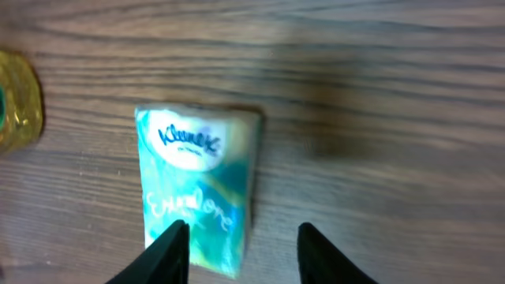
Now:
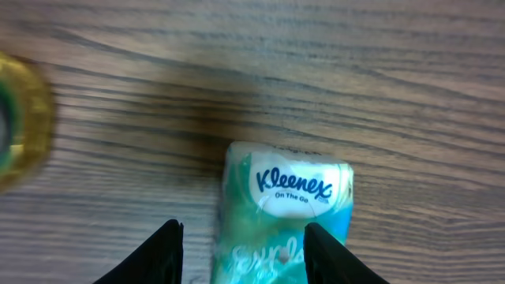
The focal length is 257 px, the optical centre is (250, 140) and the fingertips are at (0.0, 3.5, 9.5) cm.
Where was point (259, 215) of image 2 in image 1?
[163, 166]
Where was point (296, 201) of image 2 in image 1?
[193, 155]
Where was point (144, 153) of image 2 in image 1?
[102, 117]
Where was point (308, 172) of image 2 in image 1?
[197, 127]
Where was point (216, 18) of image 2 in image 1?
out of view
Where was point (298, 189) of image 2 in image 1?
[191, 143]
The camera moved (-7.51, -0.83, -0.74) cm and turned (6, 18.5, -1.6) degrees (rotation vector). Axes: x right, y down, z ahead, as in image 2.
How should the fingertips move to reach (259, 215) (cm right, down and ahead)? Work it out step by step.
Match in image 1: (163, 166)
Lens distortion: small
Without the rotation = (163, 166) rotated by (-6, -18.5, 1.6) degrees = (51, 197)
Shift in x = 51 - 259 = -208 px
Pixels from centre = 51 - 250 = -199 px
Depth = (focal length × move right - pixels from centre × move ahead) / shift = (257 × (-7.51) - (-199) × (-0.74)) / (-208) = (-1930.07 - 147.26) / (-208) = -2077.33 / (-208) = 10.0 cm
Right of the camera = (x - centre x) × depth / focal length = (259 - 250) × 10.0 / 257 = 0.4 cm
Down from the camera = (y - centre y) × depth / focal length = (215 - 140) × 10.0 / 257 = 2.9 cm
Offset = (right, down, depth) - fingertips = (0.4, 2.9, 10.0) - (0.0, 3.5, 9.5) = (0.4, -0.6, 0.5) cm
Is that point where the fingertips would close? maybe
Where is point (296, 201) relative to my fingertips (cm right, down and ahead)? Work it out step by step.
Match in image 1: (193, 155)
Lens distortion: small
Without the rotation = (193, 155) rotated by (-6, -18.5, 1.6) degrees = (93, 183)
Shift in x = 93 - 296 = -203 px
Pixels from centre = 93 - 250 = -157 px
Depth = (focal length × move right - pixels from centre × move ahead) / shift = (257 × (-7.51) - (-157) × (-0.74)) / (-203) = (-1930.07 - 116.18) / (-203) = -2046.25 / (-203) = 10.1 cm
Right of the camera = (x - centre x) × depth / focal length = (296 - 250) × 10.1 / 257 = 1.8 cm
Down from the camera = (y - centre y) × depth / focal length = (201 - 140) × 10.1 / 257 = 2.4 cm
Offset = (right, down, depth) - fingertips = (1.8, 2.4, 10.1) - (0.0, 3.5, 9.5) = (1.8, -1.1, 0.6) cm
Is that point where the fingertips would close? maybe
